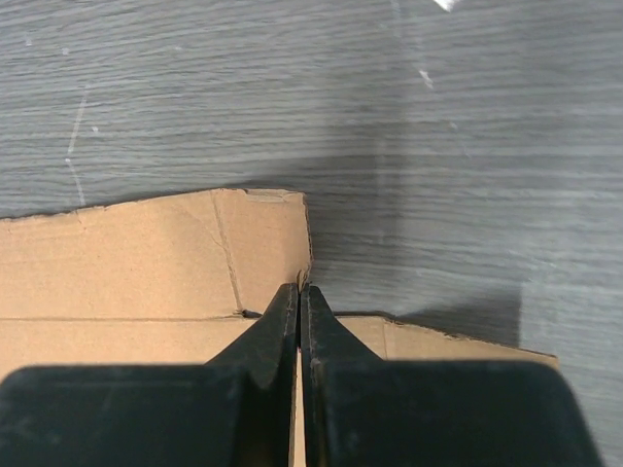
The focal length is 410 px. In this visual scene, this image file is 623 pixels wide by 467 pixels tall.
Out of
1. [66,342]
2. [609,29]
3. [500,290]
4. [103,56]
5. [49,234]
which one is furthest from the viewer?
[66,342]

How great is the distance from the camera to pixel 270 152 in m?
0.159

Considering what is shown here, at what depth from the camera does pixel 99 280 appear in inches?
8.01

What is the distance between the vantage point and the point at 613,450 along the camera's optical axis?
0.152 m

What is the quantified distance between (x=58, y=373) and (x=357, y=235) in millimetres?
131

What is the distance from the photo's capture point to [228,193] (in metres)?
0.169

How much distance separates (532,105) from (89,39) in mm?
174

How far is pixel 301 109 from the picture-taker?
151 millimetres

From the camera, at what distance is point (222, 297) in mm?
184

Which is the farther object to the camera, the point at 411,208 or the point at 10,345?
the point at 10,345

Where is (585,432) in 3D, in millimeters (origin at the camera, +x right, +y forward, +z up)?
(22, 32, -16)

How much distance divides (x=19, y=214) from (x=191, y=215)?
10.6 cm

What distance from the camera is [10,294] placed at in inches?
8.93

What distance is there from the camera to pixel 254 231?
17.0cm

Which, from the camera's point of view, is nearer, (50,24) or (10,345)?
(50,24)

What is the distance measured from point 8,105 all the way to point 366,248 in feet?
0.599

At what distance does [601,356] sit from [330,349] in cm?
11.8

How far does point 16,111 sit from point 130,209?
7.4 centimetres

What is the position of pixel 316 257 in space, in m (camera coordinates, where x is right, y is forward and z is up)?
(0.002, 0.166, -0.010)

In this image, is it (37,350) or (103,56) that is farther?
(37,350)

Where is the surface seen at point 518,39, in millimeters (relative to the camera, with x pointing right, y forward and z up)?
(64, 126, 60)

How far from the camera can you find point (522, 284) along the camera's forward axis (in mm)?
145

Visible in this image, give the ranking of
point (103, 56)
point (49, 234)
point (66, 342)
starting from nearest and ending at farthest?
point (103, 56), point (49, 234), point (66, 342)
